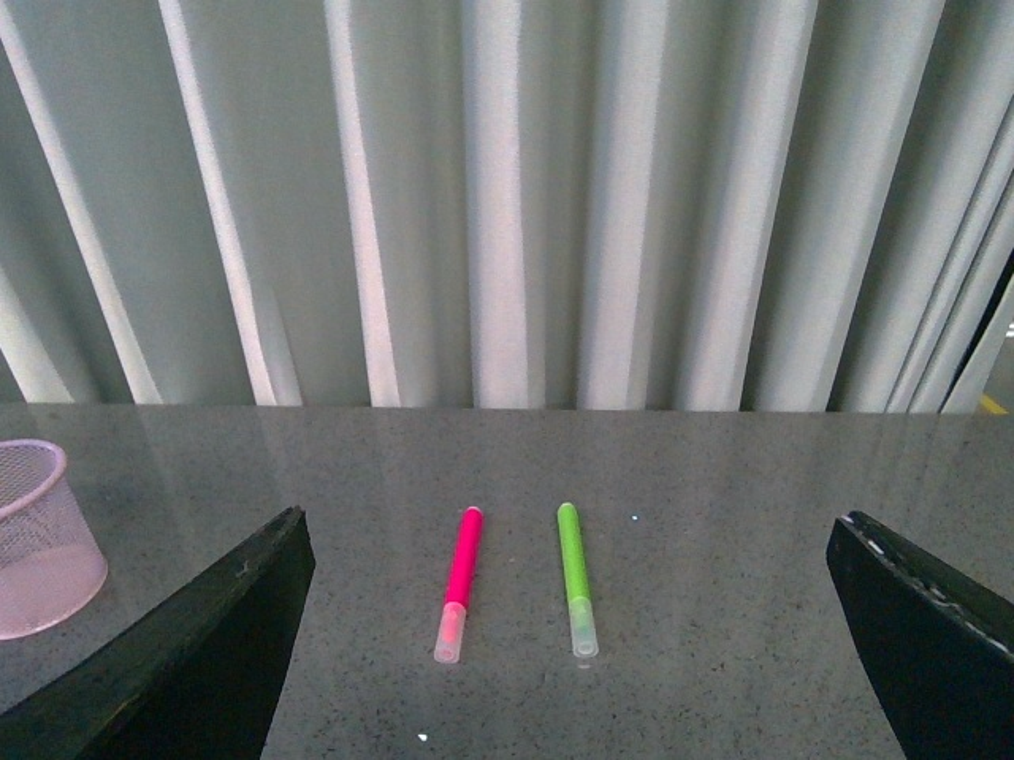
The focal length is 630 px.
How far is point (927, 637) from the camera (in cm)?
7.7
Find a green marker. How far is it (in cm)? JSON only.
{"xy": [574, 572], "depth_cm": 44.1}
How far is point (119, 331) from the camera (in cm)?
62.1
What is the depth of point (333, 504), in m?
0.529
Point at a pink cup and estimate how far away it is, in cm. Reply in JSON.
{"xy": [40, 547], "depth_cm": 38.6}
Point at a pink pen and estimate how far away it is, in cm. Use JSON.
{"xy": [461, 572], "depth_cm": 44.0}
